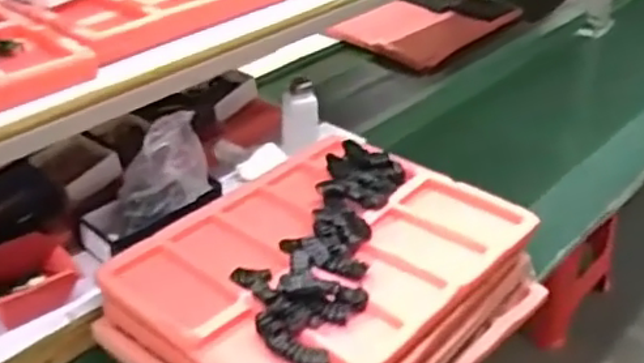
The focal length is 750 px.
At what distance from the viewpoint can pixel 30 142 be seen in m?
0.86

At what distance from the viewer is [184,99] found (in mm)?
1358

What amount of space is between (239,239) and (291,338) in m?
0.20

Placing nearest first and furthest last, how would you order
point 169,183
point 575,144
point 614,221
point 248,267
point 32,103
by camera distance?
point 32,103
point 248,267
point 169,183
point 575,144
point 614,221

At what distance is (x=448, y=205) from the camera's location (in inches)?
43.49

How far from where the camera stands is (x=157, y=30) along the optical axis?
0.99 m

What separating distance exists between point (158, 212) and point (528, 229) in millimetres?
512

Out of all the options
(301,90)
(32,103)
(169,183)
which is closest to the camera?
(32,103)

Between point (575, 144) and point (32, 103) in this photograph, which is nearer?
point (32, 103)

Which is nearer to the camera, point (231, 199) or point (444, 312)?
point (444, 312)

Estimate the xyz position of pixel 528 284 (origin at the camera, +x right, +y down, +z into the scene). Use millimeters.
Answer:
(292, 145, 1092)

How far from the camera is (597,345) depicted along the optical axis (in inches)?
78.87

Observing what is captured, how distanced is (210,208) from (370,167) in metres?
0.25

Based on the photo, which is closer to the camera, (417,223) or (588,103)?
(417,223)

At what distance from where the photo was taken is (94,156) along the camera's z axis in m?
1.14

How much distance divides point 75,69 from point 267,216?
0.34 meters

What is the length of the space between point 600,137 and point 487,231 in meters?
1.02

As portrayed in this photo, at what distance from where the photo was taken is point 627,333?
2.04m

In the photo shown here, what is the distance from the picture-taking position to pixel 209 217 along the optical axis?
105.7 centimetres

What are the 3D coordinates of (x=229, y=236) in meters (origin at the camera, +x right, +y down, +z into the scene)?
(-0.127, 0.076, 1.021)

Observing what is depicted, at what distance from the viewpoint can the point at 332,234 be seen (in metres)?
1.01

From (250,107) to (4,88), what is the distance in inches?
23.22

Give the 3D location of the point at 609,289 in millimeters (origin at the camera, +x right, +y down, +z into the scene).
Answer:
(780, 292, 2110)
